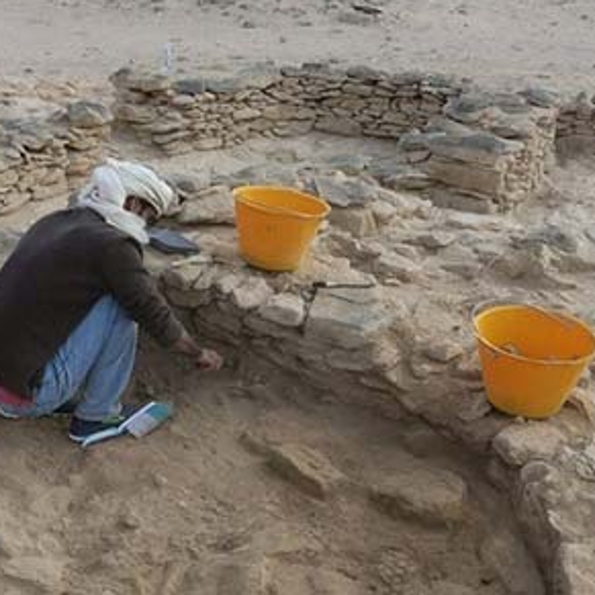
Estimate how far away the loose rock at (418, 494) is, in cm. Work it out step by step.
Opposite edges: (369, 491), (468, 499)
Actual size ≈ 38.6 cm
Size in pixels = √((468 - 369)² + (499 - 491)²) = 99 px
Focal length ≈ 850 px
Distance = focal length · actual size / size in pixels = 850 · 38.6 / 99 = 331.4 cm
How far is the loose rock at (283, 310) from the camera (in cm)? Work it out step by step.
Opposite edges: (256, 311), (305, 311)
Actual size ≈ 23.1 cm
Size in pixels = 305 - 256 = 49 px
Distance = focal length · actual size / size in pixels = 850 · 23.1 / 49 = 400.7 cm
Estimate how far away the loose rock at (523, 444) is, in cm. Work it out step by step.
Opposite edges: (492, 452), (562, 433)
Actual size ≈ 28.1 cm
Size in pixels = √((562 - 492)² + (452 - 433)²) = 73 px
Distance = focal length · actual size / size in pixels = 850 · 28.1 / 73 = 327.2 cm
